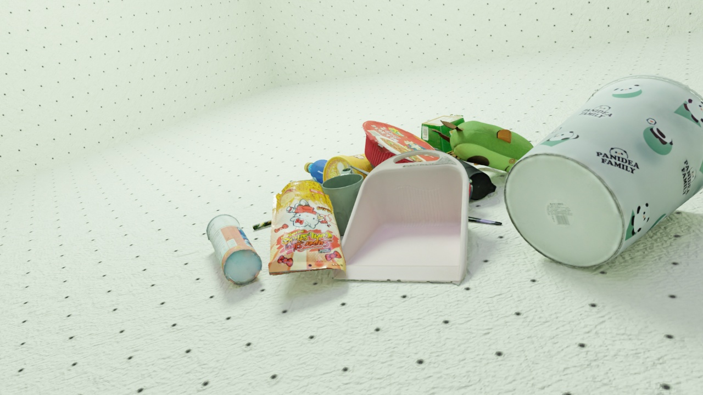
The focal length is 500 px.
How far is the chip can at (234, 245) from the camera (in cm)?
96.9
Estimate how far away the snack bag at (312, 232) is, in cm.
88.1
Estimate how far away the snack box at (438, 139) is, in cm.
130.6
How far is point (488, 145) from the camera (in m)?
1.053
